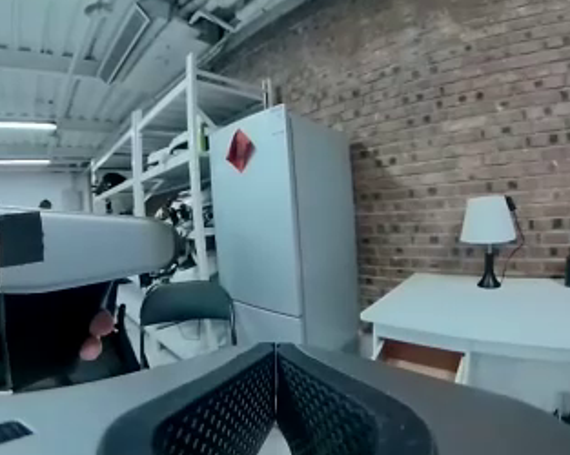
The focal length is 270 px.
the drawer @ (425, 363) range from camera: 0.86 m
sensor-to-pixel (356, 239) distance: 1.47 m
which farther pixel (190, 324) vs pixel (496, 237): pixel (190, 324)
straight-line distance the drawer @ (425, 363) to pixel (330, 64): 1.61 m
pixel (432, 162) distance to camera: 1.20 m
